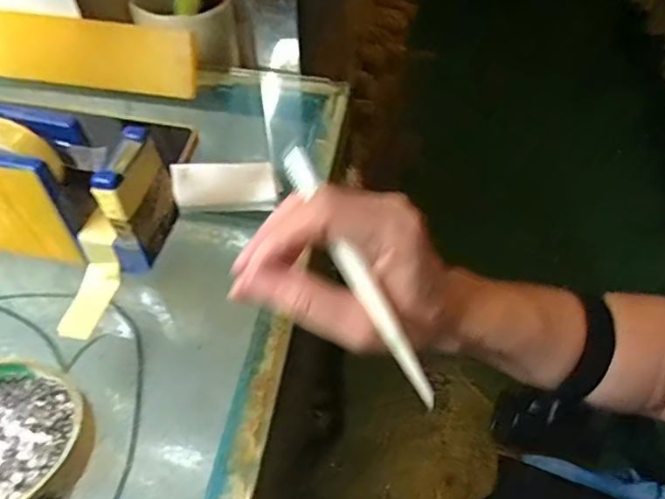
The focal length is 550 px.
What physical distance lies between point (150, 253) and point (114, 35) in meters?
0.224

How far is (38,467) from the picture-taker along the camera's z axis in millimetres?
264

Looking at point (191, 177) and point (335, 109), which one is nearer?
point (191, 177)

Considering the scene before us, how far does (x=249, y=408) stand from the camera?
0.297 m

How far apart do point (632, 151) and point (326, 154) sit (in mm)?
1093

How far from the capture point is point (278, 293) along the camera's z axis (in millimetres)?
256

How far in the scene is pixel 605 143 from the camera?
3.985 ft

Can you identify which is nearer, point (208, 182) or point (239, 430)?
point (239, 430)

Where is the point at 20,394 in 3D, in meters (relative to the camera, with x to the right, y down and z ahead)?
(-0.161, 0.076, 0.291)

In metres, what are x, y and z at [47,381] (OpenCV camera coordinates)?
(-0.148, 0.070, 0.294)

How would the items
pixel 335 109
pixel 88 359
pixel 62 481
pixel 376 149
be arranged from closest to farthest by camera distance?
pixel 62 481
pixel 335 109
pixel 88 359
pixel 376 149

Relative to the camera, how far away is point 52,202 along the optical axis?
309mm

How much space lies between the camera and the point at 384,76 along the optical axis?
26.65 inches

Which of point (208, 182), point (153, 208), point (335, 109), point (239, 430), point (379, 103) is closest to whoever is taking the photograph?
point (239, 430)

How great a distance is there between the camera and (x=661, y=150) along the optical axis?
4.262 feet

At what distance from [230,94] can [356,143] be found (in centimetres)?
33.4

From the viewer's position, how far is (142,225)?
317 millimetres

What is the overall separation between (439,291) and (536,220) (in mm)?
954

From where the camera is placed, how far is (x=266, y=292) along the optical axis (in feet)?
0.840

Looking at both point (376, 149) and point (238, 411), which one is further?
point (376, 149)

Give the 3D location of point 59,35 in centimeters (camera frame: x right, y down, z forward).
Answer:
(-21.8, -17.1, 46.9)

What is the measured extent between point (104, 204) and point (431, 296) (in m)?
0.175

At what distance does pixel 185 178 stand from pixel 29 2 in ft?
0.711
